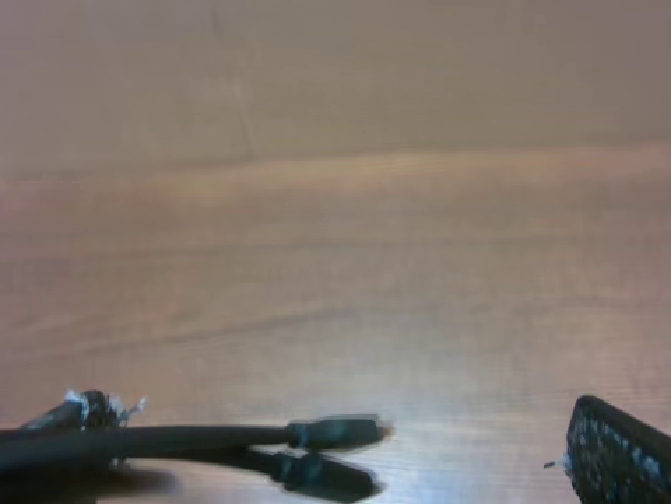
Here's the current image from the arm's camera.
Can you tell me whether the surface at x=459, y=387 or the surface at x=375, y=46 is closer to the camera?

The surface at x=459, y=387.

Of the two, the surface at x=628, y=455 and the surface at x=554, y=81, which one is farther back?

The surface at x=554, y=81.

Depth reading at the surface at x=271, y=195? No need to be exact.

0.61 m.

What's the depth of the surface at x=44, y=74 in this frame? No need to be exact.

0.57 m.

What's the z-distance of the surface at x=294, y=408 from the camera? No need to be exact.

0.42 m.

